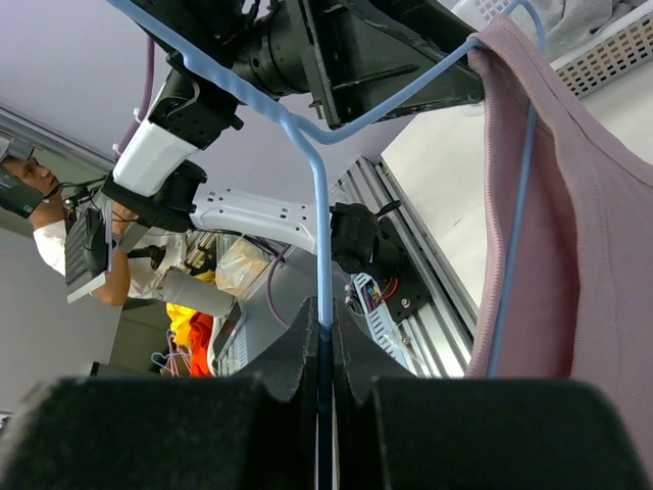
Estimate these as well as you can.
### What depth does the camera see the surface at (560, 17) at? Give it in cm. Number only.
42.5

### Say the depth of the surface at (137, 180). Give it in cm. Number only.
48.8

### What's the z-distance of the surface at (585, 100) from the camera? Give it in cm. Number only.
51.5

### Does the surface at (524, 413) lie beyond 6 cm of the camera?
no

